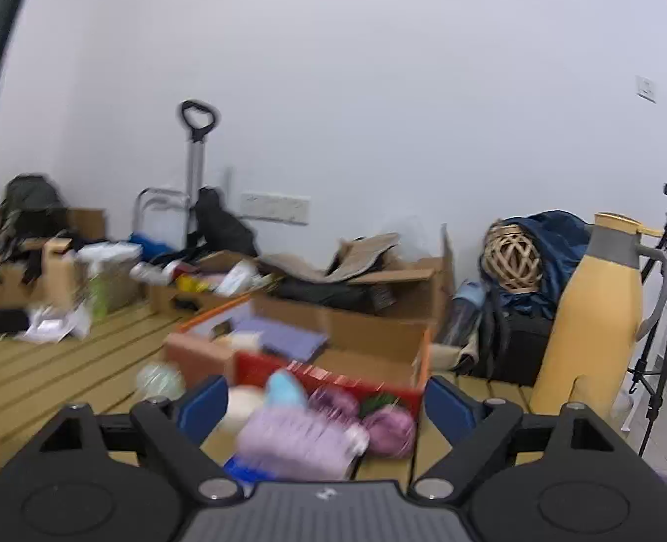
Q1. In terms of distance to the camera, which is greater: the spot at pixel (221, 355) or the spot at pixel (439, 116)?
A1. the spot at pixel (439, 116)

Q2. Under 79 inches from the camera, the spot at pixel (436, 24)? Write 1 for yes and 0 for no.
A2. 1

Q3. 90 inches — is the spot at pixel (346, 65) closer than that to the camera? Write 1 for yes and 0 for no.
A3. 1

